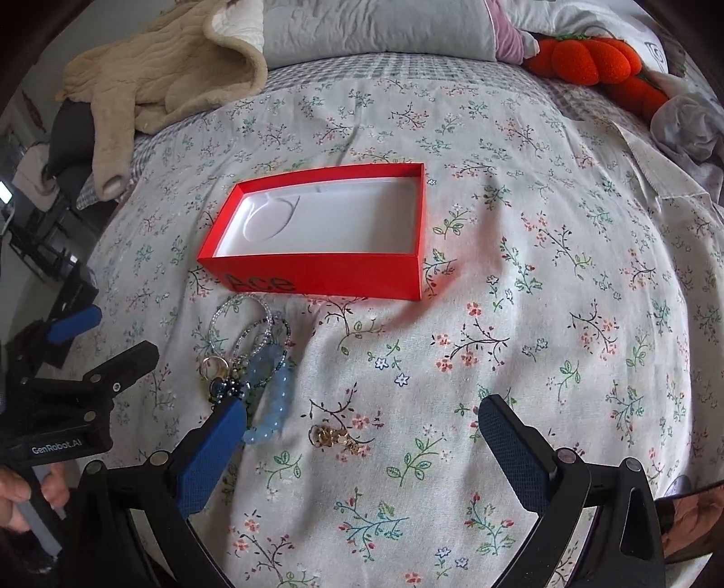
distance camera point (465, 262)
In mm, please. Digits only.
214
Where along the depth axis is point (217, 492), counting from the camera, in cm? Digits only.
16.9
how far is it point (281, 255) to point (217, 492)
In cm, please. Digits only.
19.2
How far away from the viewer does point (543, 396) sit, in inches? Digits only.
6.4
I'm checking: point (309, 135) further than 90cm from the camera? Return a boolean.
False
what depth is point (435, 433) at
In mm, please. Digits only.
170
